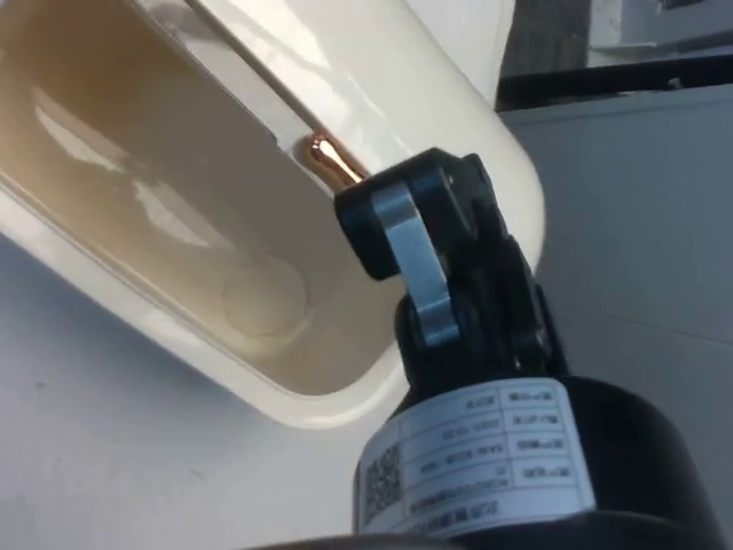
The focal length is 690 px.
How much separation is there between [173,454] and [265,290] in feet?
0.50

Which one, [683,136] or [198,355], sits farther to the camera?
[683,136]

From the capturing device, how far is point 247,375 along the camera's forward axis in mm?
445

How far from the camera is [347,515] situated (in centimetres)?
65.5

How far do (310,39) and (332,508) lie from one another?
0.46 m

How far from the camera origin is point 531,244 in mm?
402

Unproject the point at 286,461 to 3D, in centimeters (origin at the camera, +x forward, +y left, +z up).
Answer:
(61.9, 7.3, -15.4)

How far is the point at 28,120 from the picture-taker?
491 mm

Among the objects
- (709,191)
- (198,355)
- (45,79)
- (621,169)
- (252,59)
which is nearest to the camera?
(252,59)

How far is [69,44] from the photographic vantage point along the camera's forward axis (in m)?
0.50

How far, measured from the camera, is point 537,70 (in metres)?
1.67

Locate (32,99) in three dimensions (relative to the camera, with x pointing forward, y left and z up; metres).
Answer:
(0.491, 0.235, 0.132)

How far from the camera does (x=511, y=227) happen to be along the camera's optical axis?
1.283 feet

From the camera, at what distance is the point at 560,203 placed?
4.471 feet

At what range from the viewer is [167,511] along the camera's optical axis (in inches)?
22.60

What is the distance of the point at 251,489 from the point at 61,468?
156mm

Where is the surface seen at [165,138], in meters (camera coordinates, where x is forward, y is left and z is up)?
(0.534, 0.155, 0.114)

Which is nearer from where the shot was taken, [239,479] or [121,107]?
[121,107]

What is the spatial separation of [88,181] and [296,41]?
265 millimetres

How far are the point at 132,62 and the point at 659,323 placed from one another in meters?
0.99

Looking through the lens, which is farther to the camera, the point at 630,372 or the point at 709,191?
the point at 630,372

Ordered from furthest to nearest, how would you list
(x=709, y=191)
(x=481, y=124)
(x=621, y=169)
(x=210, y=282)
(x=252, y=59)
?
(x=621, y=169), (x=709, y=191), (x=210, y=282), (x=481, y=124), (x=252, y=59)

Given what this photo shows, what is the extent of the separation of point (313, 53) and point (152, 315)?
185 millimetres
